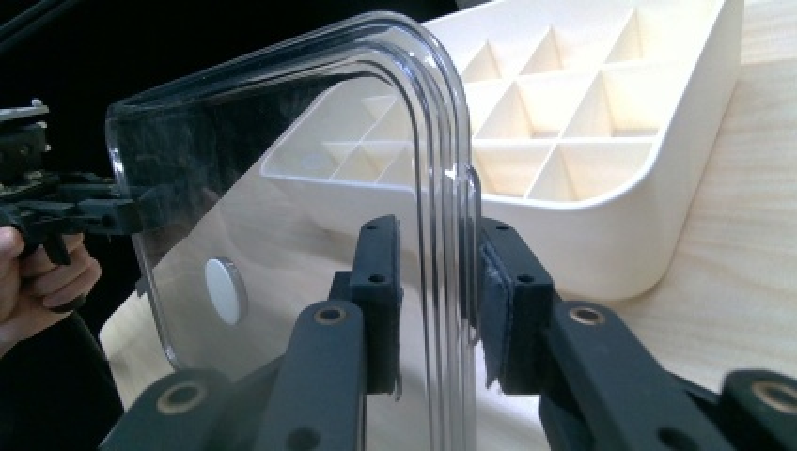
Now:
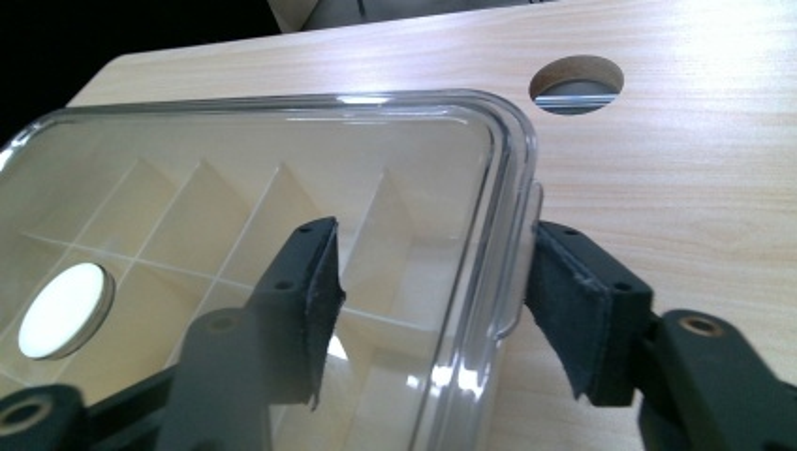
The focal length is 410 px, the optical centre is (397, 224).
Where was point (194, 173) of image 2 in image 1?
[483, 45]
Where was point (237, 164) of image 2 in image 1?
[515, 34]
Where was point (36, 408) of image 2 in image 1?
on the gripper
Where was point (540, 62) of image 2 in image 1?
out of view
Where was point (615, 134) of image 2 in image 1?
out of view
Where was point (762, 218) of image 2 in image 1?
out of view
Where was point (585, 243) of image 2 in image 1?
on the gripper
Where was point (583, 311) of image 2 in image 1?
on the gripper
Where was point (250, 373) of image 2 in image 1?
on the gripper
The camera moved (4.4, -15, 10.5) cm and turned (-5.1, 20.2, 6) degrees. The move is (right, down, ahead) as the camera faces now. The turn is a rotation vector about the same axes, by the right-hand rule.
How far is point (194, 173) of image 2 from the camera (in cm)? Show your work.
In image 1: (483, 45)
Lens distortion: small
Without the rotation = (483, 45) rotated by (5.1, -20.2, -6) degrees = (315, -1)
Shift in y = -1 - 173 = -174 px
Pixels from centre = -1 - 224 = -225 px
Depth = (focal length * move down - pixels from centre * move ahead) / shift = (410 * (-15) - (-225) * 10.5) / (-174) = (-6150 - (-2362.5)) / (-174) = -3787.5 / (-174) = 21.8 cm
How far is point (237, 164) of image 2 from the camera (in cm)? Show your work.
In image 1: (515, 34)
Lens distortion: small
Without the rotation = (515, 34) rotated by (5.1, -20.2, -6) degrees = (347, -10)
Shift in y = -10 - 164 = -174 px
Pixels from centre = -10 - 224 = -234 px
Depth = (focal length * move down - pixels from centre * move ahead) / shift = (410 * (-15) - (-234) * 10.5) / (-174) = (-6150 - (-2457)) / (-174) = -3693 / (-174) = 21.2 cm
